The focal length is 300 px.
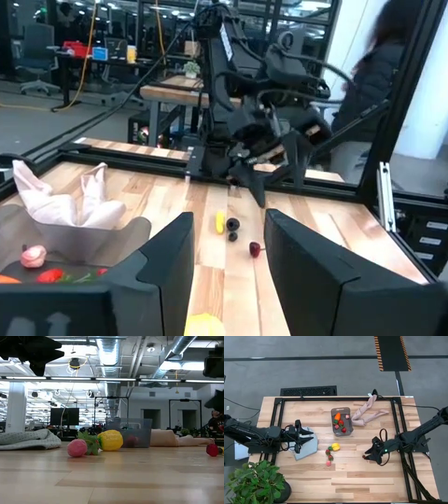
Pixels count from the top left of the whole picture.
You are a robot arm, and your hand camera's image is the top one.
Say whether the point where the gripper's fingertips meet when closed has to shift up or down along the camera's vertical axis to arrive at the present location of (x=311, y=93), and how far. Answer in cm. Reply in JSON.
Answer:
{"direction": "up", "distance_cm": 13.1}

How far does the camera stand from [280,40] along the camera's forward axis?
484 millimetres

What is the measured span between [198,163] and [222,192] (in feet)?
0.391

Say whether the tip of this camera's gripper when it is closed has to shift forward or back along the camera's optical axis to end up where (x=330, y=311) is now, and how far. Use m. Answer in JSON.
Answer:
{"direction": "back", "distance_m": 0.046}

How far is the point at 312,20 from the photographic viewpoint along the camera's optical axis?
4.129 m

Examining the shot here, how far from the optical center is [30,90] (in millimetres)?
4578

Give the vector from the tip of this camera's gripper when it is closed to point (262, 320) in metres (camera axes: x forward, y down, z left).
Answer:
(0.258, 0.165, -0.045)

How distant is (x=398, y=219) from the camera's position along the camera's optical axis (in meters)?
0.741

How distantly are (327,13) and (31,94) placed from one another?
4.497 metres

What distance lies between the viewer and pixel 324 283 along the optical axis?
6.6 centimetres

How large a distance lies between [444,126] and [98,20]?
16.030 ft

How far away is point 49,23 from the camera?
4214mm

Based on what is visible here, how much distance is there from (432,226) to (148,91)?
64.07 inches

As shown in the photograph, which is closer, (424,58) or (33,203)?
(33,203)

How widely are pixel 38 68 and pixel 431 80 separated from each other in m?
5.414

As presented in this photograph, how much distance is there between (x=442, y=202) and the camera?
761mm

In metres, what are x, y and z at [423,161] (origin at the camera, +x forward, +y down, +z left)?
(4.186, -0.078, -2.617)

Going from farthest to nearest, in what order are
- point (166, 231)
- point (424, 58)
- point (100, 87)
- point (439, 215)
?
point (100, 87), point (439, 215), point (424, 58), point (166, 231)

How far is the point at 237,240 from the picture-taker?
51.6 centimetres

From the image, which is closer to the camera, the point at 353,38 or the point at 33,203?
the point at 33,203

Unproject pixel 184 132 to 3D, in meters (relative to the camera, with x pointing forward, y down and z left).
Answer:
(3.152, -0.375, 0.424)

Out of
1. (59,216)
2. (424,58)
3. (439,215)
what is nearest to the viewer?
(59,216)

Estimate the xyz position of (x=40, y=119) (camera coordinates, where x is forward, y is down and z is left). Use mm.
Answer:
(3591, -602, 2297)

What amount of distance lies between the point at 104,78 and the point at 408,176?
427.0 cm

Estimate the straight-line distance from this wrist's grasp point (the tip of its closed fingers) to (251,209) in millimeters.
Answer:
521

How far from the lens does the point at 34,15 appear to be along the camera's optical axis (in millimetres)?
4180

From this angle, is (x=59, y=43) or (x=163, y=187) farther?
(x=59, y=43)
